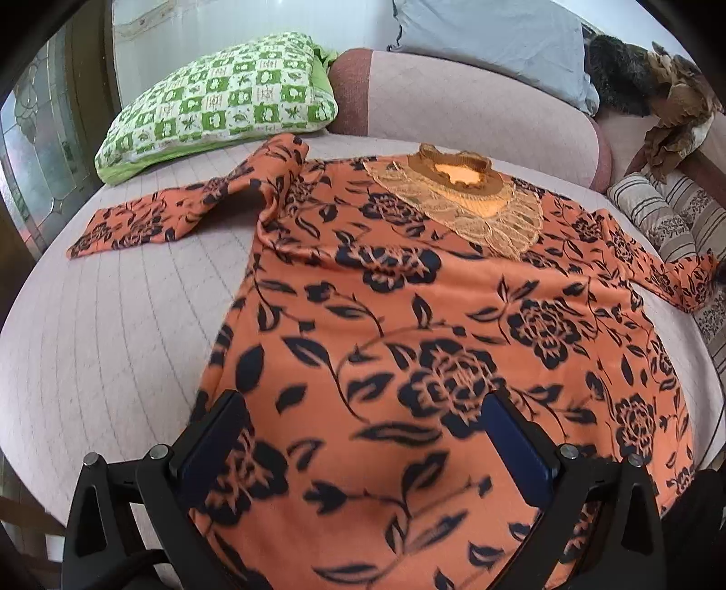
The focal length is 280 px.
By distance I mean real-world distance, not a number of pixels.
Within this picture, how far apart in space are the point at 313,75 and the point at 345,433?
668 mm

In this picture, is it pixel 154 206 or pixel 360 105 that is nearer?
pixel 154 206

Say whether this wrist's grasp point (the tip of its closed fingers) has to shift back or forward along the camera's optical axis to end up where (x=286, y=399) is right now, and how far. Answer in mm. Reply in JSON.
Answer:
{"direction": "forward", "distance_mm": 30}

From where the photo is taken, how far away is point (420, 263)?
222mm

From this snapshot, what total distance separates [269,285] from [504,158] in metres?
0.605

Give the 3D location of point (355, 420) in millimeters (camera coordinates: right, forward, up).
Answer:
(-4, 156, -63)

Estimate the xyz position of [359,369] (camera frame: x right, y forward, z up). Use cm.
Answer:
(-0.1, 17.8, -3.7)

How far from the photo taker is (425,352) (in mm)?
188

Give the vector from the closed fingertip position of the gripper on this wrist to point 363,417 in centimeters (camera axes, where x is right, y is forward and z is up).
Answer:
(0.1, 2.7, -2.7)

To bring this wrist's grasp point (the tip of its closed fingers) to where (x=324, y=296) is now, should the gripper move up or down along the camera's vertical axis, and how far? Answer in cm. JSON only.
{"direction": "up", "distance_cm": 4.7}

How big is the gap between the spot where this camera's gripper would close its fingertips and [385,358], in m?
0.056

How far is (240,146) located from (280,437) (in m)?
0.506

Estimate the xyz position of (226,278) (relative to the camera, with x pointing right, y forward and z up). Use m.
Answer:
(-0.118, 0.225, 0.029)

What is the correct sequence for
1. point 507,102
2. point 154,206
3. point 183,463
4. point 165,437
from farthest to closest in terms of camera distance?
point 507,102 > point 154,206 > point 165,437 > point 183,463

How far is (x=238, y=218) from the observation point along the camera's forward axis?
281 millimetres

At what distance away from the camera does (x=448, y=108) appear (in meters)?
0.469

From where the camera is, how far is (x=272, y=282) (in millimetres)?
218

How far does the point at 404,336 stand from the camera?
19.6cm

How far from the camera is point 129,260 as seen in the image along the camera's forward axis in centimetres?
23.8

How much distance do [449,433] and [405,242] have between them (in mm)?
180

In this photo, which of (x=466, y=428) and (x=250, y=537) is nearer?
(x=250, y=537)

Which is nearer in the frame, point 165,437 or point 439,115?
point 165,437

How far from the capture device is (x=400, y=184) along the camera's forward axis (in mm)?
336

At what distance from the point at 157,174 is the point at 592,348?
27.43 inches

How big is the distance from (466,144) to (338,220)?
44.6cm

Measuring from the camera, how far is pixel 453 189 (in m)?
0.345

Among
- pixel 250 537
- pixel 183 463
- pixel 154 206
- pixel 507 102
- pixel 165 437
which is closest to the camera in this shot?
pixel 183 463
